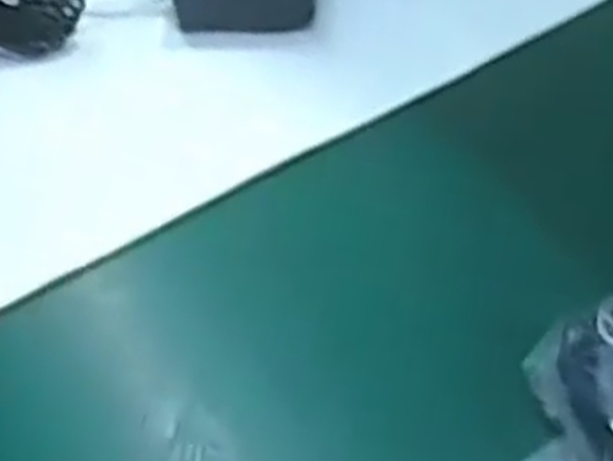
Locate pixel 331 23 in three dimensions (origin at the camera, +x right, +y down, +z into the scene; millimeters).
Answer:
(13, -106, 581)

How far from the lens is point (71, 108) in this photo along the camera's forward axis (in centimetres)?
58.0

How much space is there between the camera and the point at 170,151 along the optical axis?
583 millimetres

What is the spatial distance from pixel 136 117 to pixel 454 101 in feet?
0.539

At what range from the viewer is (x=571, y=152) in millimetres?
529

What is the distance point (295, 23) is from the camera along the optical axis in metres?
0.579

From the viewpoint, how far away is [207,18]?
1.898 feet

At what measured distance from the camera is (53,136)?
1.897ft

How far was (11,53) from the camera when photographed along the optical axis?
0.579 meters

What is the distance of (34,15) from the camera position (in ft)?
1.897

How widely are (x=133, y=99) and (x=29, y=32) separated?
6.3 centimetres

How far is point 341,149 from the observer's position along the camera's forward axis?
0.523m

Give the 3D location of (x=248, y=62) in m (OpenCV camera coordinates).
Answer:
(-0.030, -0.086, 0.583)

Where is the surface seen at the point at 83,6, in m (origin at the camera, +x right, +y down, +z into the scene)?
(-0.115, -0.116, 0.584)
